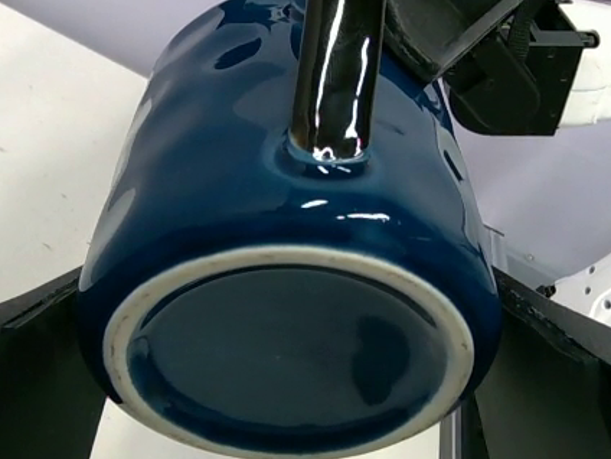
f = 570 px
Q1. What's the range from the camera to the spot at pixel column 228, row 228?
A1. ~3.3 inches

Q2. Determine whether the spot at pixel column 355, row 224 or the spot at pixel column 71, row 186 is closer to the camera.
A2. the spot at pixel column 355, row 224

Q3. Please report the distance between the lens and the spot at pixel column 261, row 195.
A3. ~3.3 inches

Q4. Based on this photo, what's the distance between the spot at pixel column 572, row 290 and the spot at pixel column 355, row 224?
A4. ~18.4 inches

